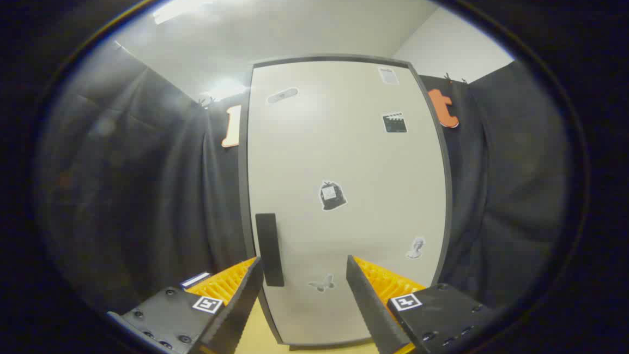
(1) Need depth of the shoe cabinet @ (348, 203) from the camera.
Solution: 26.6 cm
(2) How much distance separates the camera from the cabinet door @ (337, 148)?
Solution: 27.7 cm
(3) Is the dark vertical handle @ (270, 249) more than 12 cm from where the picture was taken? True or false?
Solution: true
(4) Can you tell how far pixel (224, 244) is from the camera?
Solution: 77.4 cm
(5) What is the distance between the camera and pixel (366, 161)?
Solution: 27.1 cm
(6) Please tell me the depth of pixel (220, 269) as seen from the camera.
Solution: 74.4 cm
